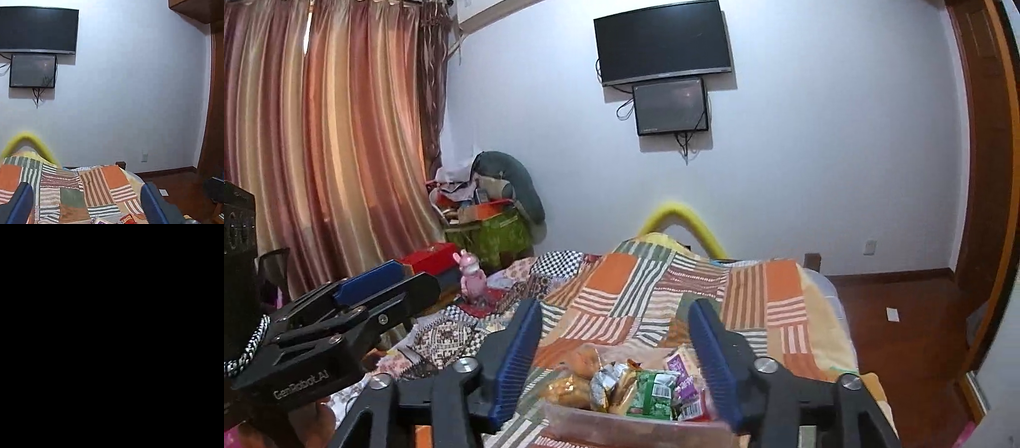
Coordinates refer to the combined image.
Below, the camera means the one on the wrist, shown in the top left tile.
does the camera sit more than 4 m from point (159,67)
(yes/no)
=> No.
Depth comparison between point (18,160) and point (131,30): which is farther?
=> Point (131,30), I'd say.
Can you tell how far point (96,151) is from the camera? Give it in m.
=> Somewhere near 1.89 m.
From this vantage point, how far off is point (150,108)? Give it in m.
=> 2.05 m.
